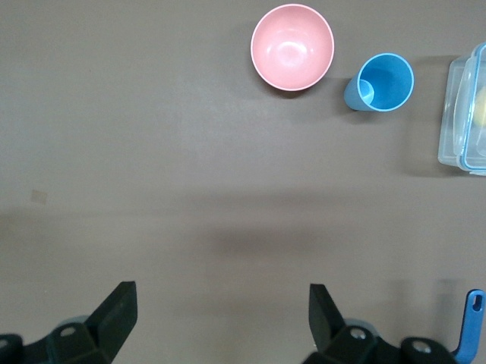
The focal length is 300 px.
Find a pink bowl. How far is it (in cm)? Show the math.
Position in the image: (292, 39)
Edge pixels: (250, 47), (333, 47)
Span in pixels = 333 - 250 = 83 px
Actual span ≈ 13.5 cm
Distance from the camera = focal length · actual span / span in pixels = 300 · 13.5 / 83 = 48.8 cm
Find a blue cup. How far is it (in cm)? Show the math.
Position in the image: (382, 86)
Edge pixels: (378, 54), (378, 111)
Span in pixels = 111 - 54 = 57 px
Actual span ≈ 9.1 cm
Distance from the camera = focal length · actual span / span in pixels = 300 · 9.1 / 57 = 47.9 cm
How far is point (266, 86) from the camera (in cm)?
53.2
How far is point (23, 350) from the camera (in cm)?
10.2
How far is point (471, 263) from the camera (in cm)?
57.2
